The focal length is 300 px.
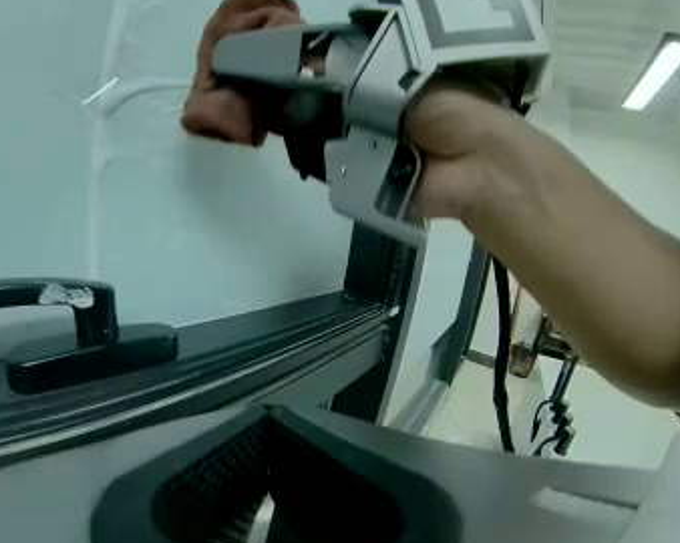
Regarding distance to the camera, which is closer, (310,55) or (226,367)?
(310,55)

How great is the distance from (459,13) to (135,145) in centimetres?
22.2

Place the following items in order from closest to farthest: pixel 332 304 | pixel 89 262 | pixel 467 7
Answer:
pixel 467 7
pixel 89 262
pixel 332 304

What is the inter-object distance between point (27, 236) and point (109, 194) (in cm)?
6.6

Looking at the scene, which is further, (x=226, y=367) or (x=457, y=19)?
(x=226, y=367)

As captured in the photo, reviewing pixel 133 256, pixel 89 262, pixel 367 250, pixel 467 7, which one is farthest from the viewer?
pixel 367 250

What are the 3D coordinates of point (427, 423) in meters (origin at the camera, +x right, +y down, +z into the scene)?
(0.521, 0.857, 1.665)

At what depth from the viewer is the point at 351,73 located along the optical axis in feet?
0.477

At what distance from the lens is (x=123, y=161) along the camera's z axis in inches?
6.98

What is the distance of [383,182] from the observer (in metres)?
0.165

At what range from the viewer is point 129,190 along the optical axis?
0.187 meters

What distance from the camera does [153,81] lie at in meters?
0.180

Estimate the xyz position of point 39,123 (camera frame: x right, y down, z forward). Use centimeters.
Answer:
(-18.3, -9.5, 11.9)

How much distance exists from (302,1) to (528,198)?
349mm

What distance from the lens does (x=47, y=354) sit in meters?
0.121

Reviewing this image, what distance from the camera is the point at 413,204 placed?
176mm

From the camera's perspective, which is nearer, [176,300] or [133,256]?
[133,256]

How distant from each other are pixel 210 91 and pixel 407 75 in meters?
0.124

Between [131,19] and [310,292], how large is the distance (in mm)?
378

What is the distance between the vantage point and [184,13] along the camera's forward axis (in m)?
0.182

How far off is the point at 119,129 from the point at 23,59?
0.273 feet

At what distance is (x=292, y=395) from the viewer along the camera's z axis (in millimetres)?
320

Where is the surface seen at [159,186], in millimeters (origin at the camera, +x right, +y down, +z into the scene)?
(-141, -69, 208)
